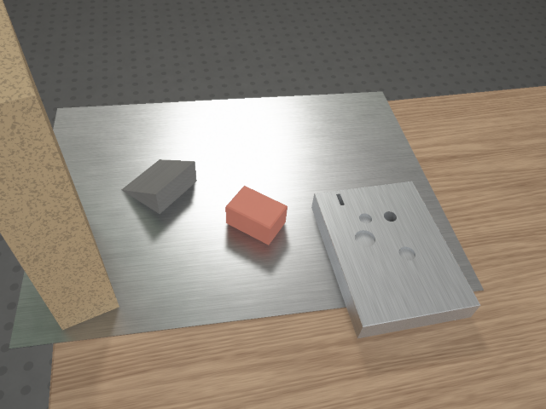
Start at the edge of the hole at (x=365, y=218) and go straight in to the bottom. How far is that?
4 mm
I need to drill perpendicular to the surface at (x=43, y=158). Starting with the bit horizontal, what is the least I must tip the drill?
0°
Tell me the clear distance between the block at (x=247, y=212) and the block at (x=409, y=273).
32 mm
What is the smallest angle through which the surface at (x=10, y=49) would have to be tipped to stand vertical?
90°
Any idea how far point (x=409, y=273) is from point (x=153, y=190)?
256 mm
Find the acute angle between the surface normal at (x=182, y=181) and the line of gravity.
90°
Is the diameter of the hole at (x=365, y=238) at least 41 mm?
No
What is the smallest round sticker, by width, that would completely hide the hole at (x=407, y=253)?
15 mm
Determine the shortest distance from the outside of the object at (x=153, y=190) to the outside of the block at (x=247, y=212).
59 mm
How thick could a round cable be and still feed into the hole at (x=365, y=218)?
13 mm
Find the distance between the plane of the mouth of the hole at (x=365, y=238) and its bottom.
4 mm
